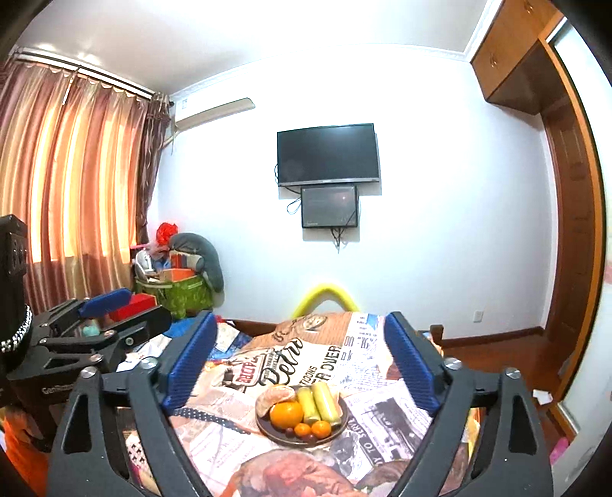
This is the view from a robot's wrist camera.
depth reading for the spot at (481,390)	60 millimeters
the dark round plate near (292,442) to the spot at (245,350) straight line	527 millimeters
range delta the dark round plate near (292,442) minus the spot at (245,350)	-492 millimeters
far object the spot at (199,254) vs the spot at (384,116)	The spot at (199,254)
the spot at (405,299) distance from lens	1600 millimeters
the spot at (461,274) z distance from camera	1465 millimeters
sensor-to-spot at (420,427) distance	344 millimeters
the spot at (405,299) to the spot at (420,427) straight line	1363 millimeters
